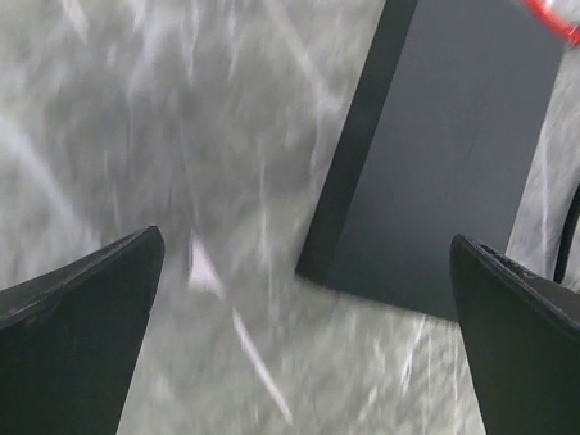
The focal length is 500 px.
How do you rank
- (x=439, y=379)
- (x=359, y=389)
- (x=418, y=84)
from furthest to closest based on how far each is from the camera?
(x=439, y=379) > (x=359, y=389) > (x=418, y=84)

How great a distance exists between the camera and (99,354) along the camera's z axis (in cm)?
11.5

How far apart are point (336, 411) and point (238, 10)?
186mm

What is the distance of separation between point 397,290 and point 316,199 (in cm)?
5.3

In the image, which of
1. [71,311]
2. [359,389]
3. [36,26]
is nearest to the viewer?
[71,311]

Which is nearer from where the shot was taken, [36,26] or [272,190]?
[36,26]

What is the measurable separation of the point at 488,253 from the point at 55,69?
148mm

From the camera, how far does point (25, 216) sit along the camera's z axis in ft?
0.57

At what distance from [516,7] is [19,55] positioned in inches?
8.35

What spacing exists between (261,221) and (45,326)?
0.406ft

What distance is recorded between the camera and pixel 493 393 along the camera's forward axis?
112 millimetres

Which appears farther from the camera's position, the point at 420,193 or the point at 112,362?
the point at 420,193

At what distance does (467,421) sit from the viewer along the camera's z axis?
0.949 ft

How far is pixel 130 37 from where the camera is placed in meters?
0.18

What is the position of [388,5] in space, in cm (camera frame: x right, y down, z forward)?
(4.4, -9.6, 21.9)

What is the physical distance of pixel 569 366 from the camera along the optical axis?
3.02 inches

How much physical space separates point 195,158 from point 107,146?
3.2cm

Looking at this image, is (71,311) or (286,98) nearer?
(71,311)

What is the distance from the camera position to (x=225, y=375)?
0.21 m

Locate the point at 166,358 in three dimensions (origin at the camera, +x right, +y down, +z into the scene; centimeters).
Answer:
(-4.8, 5.5, 20.3)

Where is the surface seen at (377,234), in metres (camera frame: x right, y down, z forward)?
(0.037, 0.007, 0.209)

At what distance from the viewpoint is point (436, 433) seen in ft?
0.92

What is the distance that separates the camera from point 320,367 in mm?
237
